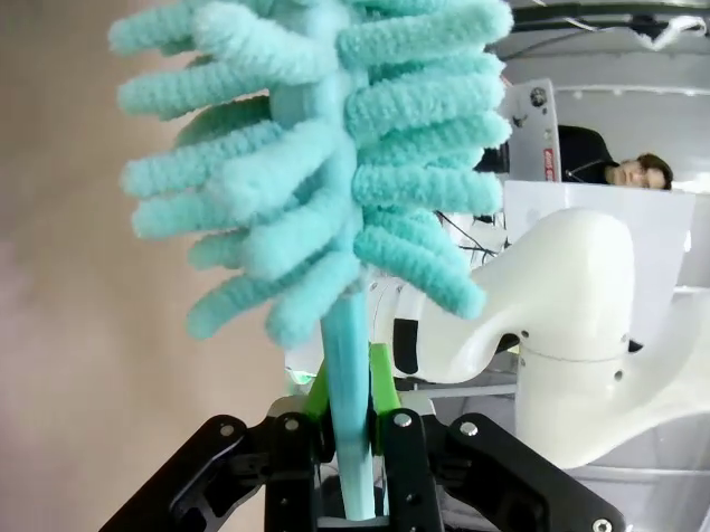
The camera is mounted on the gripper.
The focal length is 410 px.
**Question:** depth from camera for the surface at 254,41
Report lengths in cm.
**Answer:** 5.9 cm

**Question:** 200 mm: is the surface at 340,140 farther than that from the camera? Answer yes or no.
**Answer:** No

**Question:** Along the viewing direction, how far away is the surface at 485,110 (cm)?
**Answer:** 8.0 cm

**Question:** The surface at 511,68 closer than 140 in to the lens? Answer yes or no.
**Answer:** Yes

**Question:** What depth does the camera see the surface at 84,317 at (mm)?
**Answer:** 165 mm

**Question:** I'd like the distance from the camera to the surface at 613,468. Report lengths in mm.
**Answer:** 2026 mm

